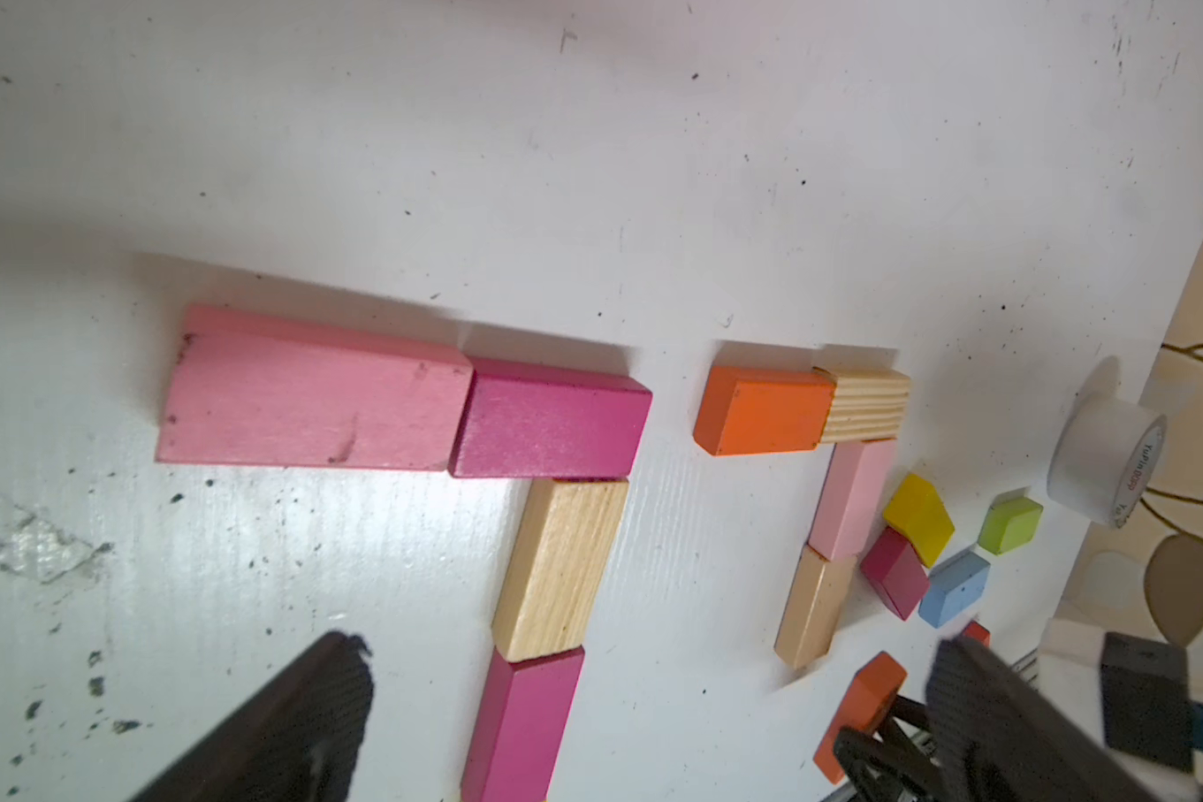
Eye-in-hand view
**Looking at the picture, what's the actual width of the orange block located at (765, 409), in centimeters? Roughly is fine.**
Maybe 3 cm.

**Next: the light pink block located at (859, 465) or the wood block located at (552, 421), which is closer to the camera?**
The wood block is closer.

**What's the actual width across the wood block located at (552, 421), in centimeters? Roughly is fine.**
3 cm or so.

